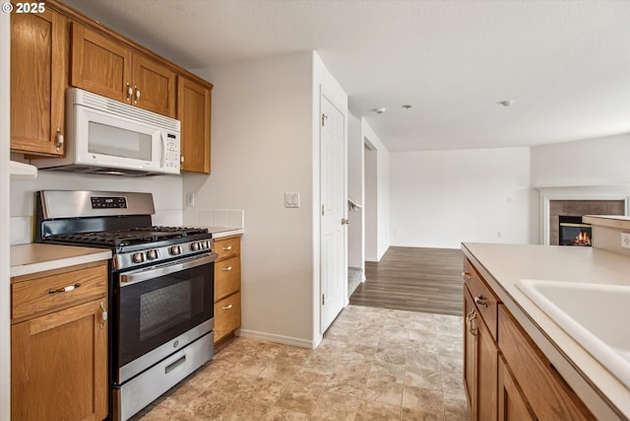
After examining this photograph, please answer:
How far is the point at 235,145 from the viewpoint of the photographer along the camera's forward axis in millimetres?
2592

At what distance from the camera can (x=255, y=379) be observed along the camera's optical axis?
196cm

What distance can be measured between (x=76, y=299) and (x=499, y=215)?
7.73 m

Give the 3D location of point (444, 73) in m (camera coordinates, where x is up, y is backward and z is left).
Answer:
(1.26, -2.87, -1.19)

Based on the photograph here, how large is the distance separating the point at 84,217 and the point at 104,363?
37.5 inches

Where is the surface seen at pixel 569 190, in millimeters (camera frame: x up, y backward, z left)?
(399, -6324, -5154)

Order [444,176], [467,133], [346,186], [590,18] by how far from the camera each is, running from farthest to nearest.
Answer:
[444,176], [467,133], [346,186], [590,18]

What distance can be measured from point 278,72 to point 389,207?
5.73m

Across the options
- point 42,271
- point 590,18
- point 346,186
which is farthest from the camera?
point 346,186

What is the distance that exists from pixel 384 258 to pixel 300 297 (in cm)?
389

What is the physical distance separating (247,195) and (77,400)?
1604 mm

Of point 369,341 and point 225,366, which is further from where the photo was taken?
point 369,341

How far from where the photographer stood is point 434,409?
1.68 meters

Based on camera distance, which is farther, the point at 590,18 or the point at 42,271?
the point at 590,18

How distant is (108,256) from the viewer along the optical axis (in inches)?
58.5

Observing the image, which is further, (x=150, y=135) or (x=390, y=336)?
(x=390, y=336)

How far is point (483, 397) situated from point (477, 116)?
4.13 metres

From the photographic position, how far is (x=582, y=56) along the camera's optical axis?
2535 millimetres

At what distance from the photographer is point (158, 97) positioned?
7.20ft

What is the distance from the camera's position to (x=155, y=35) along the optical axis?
2170mm

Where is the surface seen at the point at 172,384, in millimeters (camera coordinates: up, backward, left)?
(-1000, -1803, 821)

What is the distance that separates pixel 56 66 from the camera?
5.25 feet

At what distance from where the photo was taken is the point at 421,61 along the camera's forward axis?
262 centimetres
